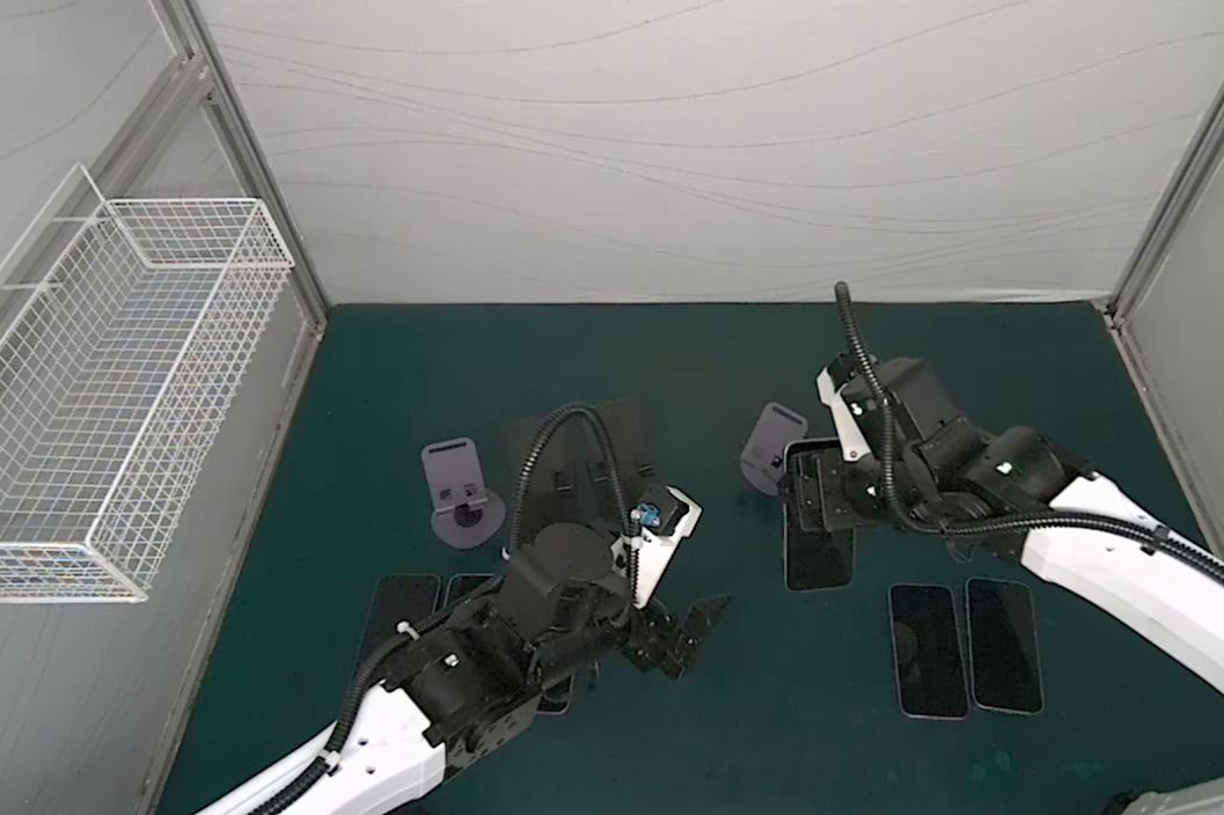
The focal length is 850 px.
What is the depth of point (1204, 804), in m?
0.567
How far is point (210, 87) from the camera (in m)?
0.955
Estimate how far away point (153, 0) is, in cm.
88.9
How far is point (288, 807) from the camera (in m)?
0.468
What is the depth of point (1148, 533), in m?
0.495
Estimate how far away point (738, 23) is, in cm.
93.1
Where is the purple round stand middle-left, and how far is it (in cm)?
(463, 507), 97.5 cm
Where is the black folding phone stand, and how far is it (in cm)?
(535, 447), 96.0 cm
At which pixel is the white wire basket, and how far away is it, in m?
(63, 438), 0.698 m
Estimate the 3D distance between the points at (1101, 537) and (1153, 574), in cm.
3.4
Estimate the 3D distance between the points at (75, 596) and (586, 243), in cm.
73.2
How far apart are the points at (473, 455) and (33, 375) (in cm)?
40.5
